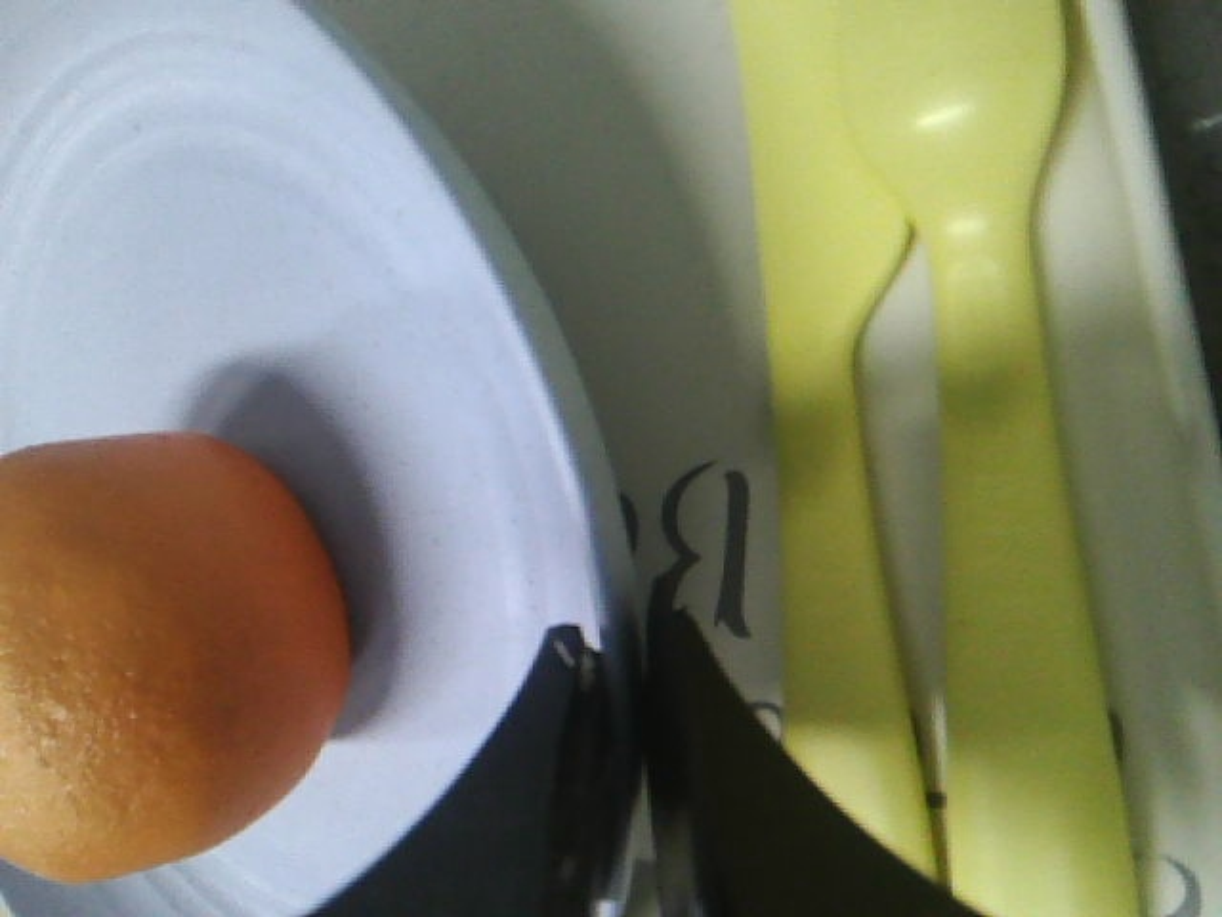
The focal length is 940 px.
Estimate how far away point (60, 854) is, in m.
0.131
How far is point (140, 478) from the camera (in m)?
0.145
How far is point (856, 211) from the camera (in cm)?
12.3
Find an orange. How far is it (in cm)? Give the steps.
Position in the image: (176, 625)
Edges: (174, 434), (174, 858)
Span in the image = 858 − 434 = 424 px
Real span ≈ 6.6 cm
Distance from the camera = focal length × real span / span in the image = 940 × 6.6 / 424 = 14.6 cm
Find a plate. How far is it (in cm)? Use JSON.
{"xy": [252, 256], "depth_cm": 17.3}
